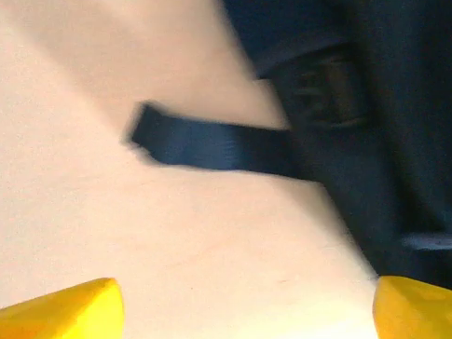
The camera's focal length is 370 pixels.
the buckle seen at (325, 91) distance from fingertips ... 9.5 centimeters.
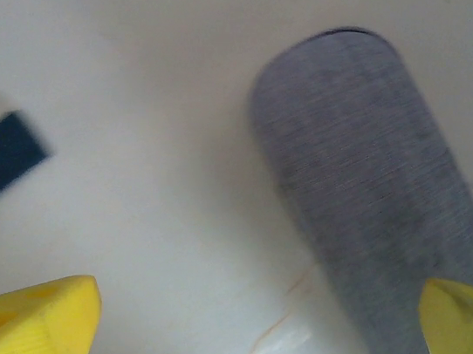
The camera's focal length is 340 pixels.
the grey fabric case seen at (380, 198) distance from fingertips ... 7.7 centimeters.
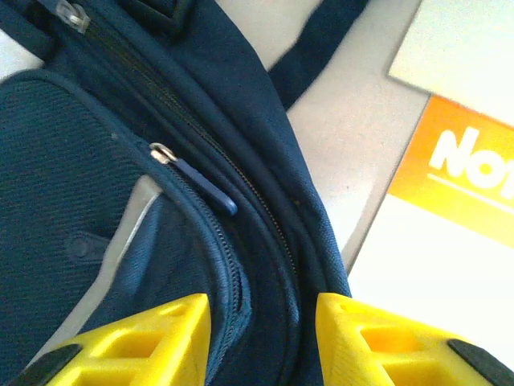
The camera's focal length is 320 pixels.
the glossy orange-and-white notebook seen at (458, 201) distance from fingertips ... 12.7 centimeters.
